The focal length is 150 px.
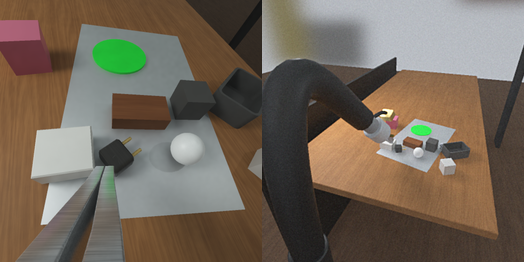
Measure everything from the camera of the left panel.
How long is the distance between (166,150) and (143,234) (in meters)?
0.100

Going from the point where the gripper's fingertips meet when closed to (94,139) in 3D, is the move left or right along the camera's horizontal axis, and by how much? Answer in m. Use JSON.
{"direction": "left", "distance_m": 0.029}

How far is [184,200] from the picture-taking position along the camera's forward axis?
169mm

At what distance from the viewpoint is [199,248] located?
0.148 metres

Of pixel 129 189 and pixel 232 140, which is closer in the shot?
pixel 129 189

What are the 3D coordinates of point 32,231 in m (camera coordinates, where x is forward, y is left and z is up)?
(0.136, 0.092, -0.094)

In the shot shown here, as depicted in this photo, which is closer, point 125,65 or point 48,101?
point 48,101

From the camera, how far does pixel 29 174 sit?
15.9cm

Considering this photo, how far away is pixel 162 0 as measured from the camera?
1.497ft

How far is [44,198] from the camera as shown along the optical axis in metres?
0.150

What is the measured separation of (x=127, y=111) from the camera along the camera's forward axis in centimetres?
18.9

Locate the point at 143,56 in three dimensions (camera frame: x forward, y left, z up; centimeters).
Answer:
(28.8, -2.5, 14.7)

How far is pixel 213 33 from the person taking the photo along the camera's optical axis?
39.6cm

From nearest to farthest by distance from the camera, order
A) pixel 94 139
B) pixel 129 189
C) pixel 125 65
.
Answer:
1. pixel 129 189
2. pixel 94 139
3. pixel 125 65

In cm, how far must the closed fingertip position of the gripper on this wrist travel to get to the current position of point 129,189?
6.8

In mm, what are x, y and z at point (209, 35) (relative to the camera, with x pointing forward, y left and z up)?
(387, -210, 255)

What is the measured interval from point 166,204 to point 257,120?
22.5 cm

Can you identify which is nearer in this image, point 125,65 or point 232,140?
point 232,140

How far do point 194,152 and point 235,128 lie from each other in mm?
129

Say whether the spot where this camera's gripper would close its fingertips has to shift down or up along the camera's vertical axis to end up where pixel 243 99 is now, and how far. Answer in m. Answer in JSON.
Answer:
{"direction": "up", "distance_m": 0.094}

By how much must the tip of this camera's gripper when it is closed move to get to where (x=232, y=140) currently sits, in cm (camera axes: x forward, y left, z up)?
(11.7, -17.6, 2.2)

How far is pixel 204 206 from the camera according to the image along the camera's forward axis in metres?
0.169

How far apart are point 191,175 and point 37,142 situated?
0.593ft

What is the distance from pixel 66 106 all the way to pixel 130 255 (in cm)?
19.3

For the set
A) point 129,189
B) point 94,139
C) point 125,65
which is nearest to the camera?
point 129,189

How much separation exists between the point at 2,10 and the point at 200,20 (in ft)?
1.610

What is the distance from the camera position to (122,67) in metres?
0.263
